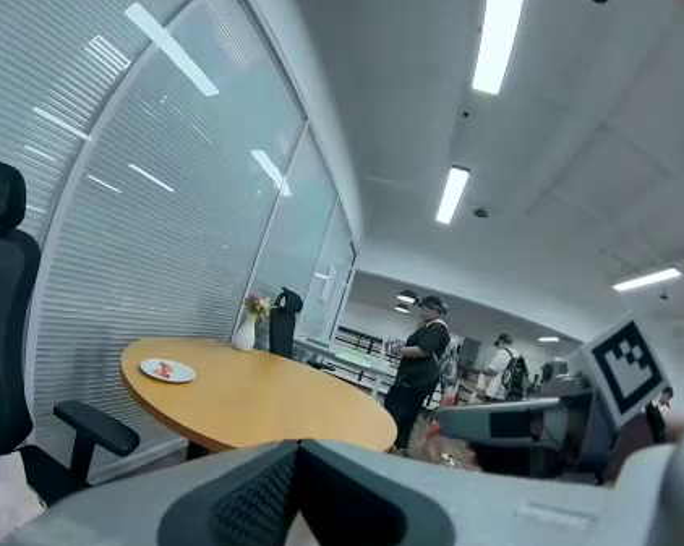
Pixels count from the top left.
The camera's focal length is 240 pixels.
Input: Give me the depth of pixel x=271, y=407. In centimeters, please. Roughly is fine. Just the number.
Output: 56
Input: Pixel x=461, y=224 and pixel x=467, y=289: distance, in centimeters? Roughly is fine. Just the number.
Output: 112
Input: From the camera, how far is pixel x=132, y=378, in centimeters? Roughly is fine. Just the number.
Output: 39
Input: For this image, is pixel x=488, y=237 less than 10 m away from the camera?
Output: Yes.
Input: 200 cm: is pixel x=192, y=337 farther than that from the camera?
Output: No.
